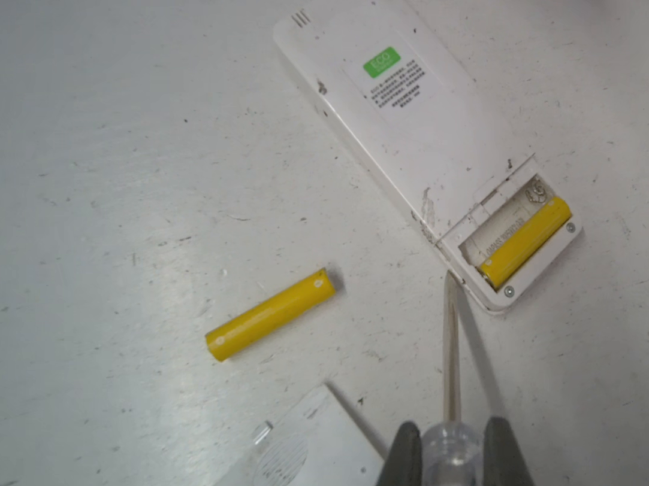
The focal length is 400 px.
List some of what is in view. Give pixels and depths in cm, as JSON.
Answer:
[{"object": "screwdriver", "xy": [449, 360], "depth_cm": 13.7}, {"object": "loose yellow battery", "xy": [272, 316], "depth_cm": 14.9}, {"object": "bench", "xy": [11, 92], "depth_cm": 18.5}, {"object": "remote", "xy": [403, 117], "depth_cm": 15.5}]

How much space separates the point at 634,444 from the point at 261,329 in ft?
0.474

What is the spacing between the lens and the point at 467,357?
146 mm

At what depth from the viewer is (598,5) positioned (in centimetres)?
17.6

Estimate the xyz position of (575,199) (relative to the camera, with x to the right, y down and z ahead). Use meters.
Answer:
(0.110, -0.018, 0.155)

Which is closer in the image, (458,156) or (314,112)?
(458,156)

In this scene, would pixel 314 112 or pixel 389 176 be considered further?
pixel 314 112

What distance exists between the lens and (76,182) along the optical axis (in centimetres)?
17.5

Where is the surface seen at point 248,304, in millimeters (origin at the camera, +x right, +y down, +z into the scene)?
(-24, 21, 159)

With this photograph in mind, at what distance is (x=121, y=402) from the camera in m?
0.156

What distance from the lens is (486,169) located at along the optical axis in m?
0.148

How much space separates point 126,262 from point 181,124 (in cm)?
5.3

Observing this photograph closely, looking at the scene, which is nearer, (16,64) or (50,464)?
(50,464)

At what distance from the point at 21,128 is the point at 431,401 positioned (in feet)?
0.580

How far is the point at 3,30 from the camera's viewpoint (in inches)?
7.54

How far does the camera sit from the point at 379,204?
0.163m

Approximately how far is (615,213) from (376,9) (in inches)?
5.28

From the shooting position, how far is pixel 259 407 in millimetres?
151
